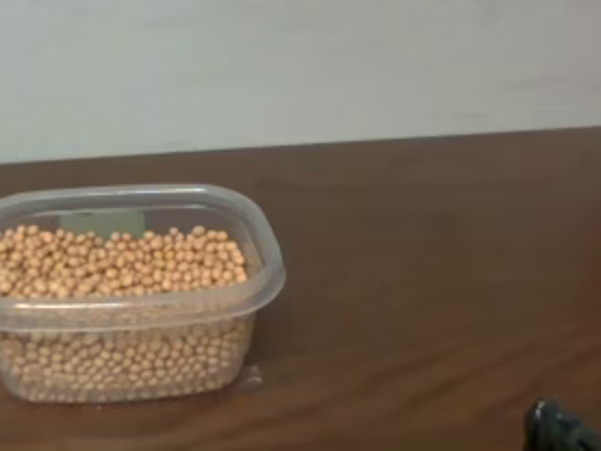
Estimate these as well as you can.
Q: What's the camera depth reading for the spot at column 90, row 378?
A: 32.5 cm.
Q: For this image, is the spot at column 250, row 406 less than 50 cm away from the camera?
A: Yes.
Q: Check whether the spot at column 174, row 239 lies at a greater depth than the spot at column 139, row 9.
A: No.
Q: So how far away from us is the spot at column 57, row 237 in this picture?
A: 37.1 cm.
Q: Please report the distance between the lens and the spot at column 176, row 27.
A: 57.9 cm.
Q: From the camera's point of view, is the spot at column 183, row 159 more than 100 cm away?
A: No.
